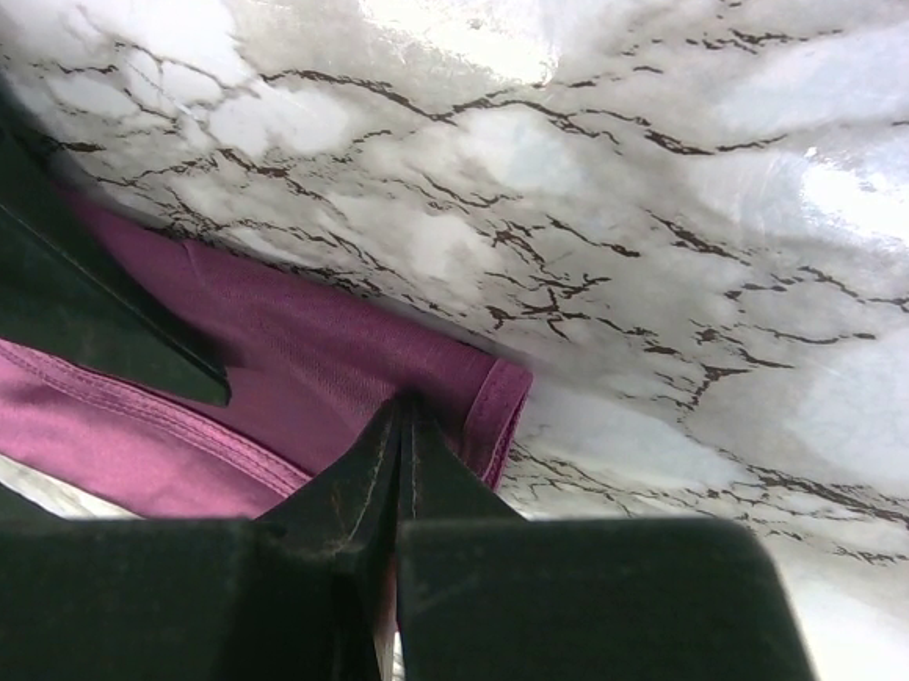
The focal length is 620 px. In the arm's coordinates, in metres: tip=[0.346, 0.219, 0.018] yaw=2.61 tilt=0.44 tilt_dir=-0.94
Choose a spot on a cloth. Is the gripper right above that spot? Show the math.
Cloth: pixel (317, 357)
Spot straight below the gripper: (413, 402)
Gap right in the picture ≈ -0.022 m
Gap up in the picture ≈ 0.012 m
Picture right, in the arm's axes = (cos(yaw), sin(yaw)) = (cos(2.61), sin(2.61)) = (-0.862, 0.507)
Picture up, in the arm's axes = (-sin(yaw), cos(yaw)) = (-0.507, -0.862)
Move = gap right × picture right + gap up × picture up = -0.022 × (-0.862, 0.507) + 0.012 × (-0.507, -0.862) = (0.013, -0.021) m
New position = tip + move = (0.346, 0.219) + (0.013, -0.021) = (0.359, 0.198) m
Distance to move = √(0.013² + (-0.021)²) = 0.025 m
Lined up (within 0.02 m)? 0.025 ≥ 0.02, so no
